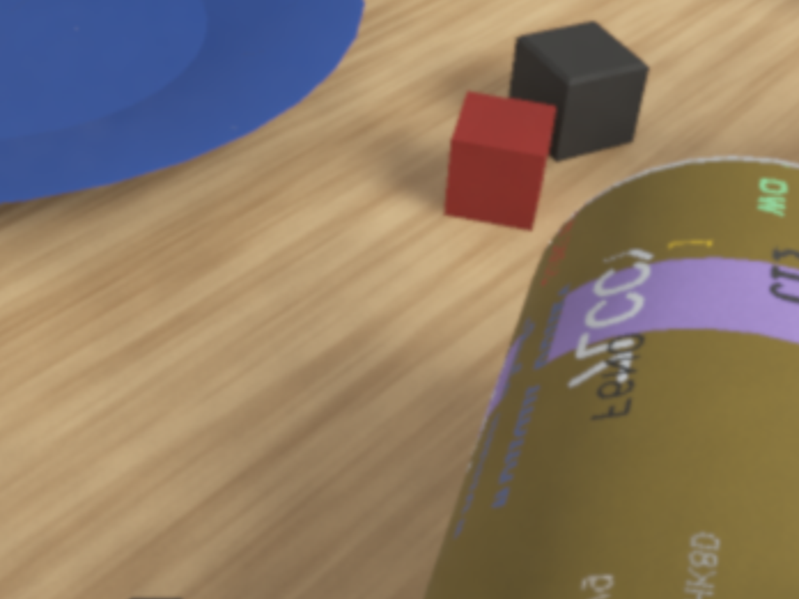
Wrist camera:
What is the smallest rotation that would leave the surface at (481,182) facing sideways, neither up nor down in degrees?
approximately 0 deg
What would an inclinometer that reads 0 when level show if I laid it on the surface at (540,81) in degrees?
approximately 90 deg
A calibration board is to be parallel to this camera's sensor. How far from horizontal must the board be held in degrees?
approximately 48 deg
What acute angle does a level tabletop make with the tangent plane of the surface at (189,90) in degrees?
approximately 20 deg
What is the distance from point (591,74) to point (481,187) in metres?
approximately 0.04 m
